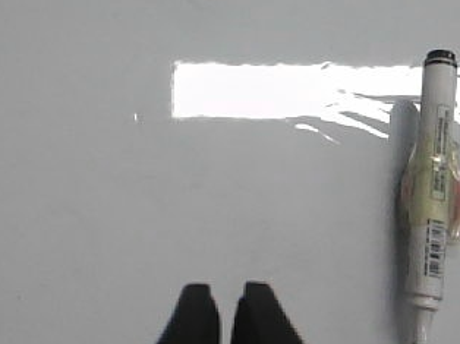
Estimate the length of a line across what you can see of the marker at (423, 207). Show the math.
Real size ≈ 1.7 cm
Edges: (408, 207), (451, 208)
Size in pixels = √((451 − 408)² + (208 − 207)²) = 43 px
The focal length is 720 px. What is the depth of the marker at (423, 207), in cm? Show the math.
Distance from the camera = focal length × real size / size in pixels = 720 × 1.7 / 43 = 28.5 cm
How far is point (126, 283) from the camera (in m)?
0.297
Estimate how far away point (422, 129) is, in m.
0.321
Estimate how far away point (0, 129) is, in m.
0.316
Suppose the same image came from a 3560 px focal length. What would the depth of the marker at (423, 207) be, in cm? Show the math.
Distance from the camera = focal length × real size / size in pixels = 3560 × 1.7 / 43 = 140.7 cm
